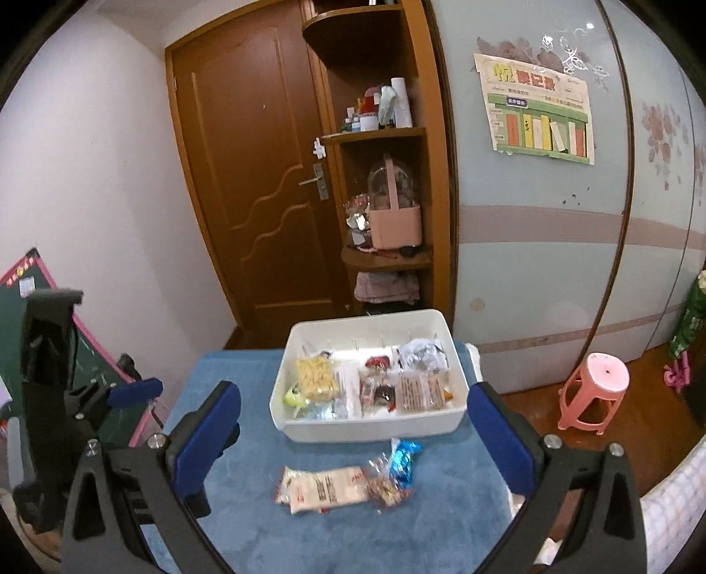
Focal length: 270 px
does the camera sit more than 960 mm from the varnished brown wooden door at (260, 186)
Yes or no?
yes
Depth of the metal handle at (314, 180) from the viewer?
approx. 1228 mm
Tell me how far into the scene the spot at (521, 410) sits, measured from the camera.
approx. 1019 mm
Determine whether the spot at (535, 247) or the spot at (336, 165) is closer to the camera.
the spot at (535, 247)
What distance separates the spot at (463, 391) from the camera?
approx. 378 mm
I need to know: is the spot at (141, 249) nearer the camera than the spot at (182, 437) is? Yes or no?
no
